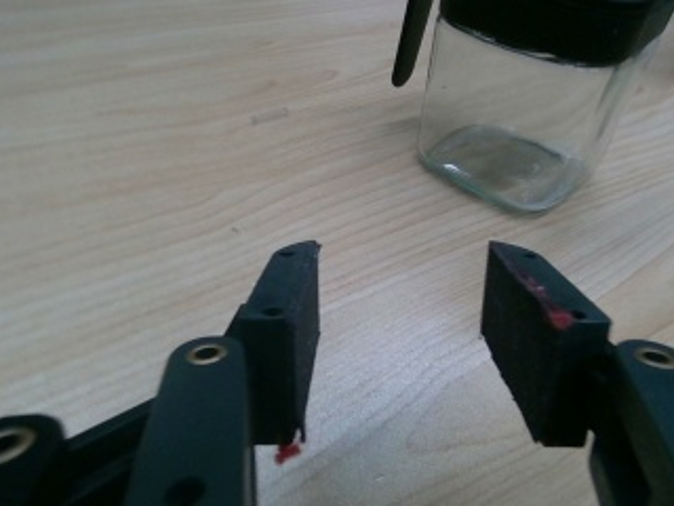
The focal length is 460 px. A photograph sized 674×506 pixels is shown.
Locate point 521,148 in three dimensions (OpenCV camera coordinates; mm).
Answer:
(75, -43, 183)

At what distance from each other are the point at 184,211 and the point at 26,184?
72 millimetres

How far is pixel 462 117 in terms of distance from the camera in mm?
188

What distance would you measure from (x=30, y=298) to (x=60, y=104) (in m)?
0.142

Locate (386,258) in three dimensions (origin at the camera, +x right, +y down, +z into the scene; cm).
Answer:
(1.9, 0.2, 17.4)

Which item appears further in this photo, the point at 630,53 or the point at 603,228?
the point at 603,228

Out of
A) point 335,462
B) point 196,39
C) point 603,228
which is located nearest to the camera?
point 335,462

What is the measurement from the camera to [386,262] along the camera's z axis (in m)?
0.172

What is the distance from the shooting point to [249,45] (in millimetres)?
320

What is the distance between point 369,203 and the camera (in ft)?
0.648

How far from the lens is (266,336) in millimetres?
73

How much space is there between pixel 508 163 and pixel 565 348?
0.137 m

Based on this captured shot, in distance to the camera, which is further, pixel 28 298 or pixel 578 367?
pixel 28 298

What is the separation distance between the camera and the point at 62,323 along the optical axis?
5.88 inches

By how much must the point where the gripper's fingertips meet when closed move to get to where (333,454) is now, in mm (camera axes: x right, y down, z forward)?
(-16, 45, 7)

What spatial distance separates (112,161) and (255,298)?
0.557 feet

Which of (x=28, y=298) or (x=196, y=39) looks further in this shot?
(x=196, y=39)

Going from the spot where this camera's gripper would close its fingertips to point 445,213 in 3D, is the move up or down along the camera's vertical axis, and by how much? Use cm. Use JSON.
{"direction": "up", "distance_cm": 2.4}

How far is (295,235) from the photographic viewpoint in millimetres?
182

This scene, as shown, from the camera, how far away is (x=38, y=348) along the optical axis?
0.142 metres

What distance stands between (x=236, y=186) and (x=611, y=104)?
0.514 feet

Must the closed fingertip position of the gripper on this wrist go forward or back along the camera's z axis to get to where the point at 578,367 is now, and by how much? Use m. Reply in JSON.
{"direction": "back", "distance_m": 0.044}

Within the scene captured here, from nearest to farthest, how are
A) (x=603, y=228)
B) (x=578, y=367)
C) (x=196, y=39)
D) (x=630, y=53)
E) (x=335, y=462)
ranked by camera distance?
1. (x=578, y=367)
2. (x=335, y=462)
3. (x=630, y=53)
4. (x=603, y=228)
5. (x=196, y=39)

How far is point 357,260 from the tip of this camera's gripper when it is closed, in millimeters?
60

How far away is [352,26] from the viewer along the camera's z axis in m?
0.357

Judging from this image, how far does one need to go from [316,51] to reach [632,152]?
208mm

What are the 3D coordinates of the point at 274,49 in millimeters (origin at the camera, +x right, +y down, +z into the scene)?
(-42, -140, 316)
